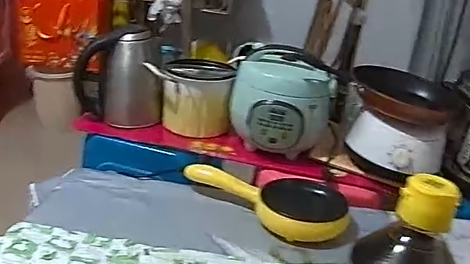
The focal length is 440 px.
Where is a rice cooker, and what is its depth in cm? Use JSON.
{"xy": [283, 88], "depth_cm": 87.4}
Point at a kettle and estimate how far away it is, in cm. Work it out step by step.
Location: (125, 101)
Edge pixels: (115, 29), (118, 127)
Span in the image = √((118 − 115)² + (127 − 29)²) = 98 px
Physical span ≈ 22.7 cm
Depth = focal length × physical span / span in the image = 440 × 22.7 / 98 = 101.9 cm
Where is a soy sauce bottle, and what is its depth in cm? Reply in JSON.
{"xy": [390, 257], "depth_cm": 23.4}
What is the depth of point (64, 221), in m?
0.628
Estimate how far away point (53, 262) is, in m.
0.525
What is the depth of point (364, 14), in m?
2.107
